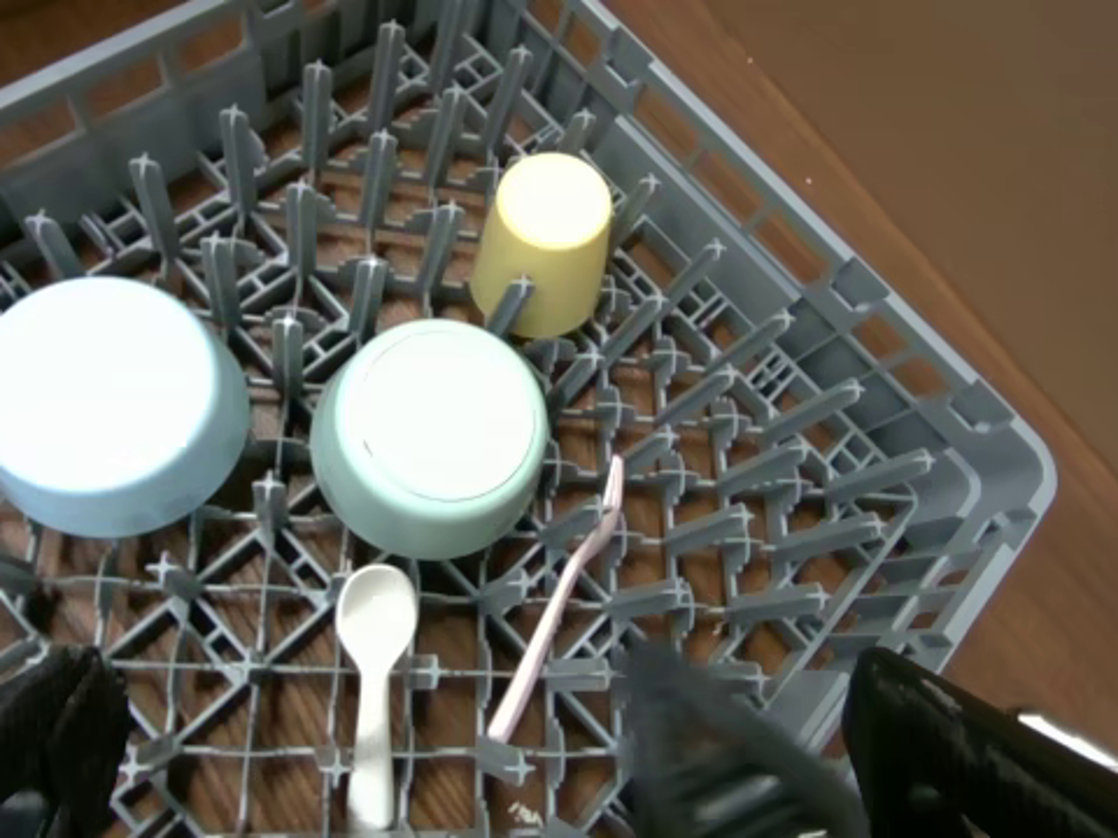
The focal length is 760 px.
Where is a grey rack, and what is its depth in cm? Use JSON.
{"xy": [788, 392], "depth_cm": 48.7}
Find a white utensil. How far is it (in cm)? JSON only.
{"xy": [513, 706], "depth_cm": 37.1}
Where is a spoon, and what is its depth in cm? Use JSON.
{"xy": [378, 597], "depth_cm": 36.8}
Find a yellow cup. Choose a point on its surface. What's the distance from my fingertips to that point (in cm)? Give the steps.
Where the fingertips would meet: at (480, 687), depth ≈ 9.5 cm
Yellow cup: at (543, 240), depth ≈ 36.8 cm
Forward = object depth − fingertip depth = 36.8 − 9.5 = 27.3 cm
Right of the fingertips ≈ 2.8 cm
Down from the fingertips ≈ -12.1 cm
Distance = √(forward² + right² + down²) = √(27.3² + 2.8² + (-12.1)²) = 30.0 cm
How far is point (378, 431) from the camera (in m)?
0.338
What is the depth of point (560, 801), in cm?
38.5
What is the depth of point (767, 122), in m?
0.583
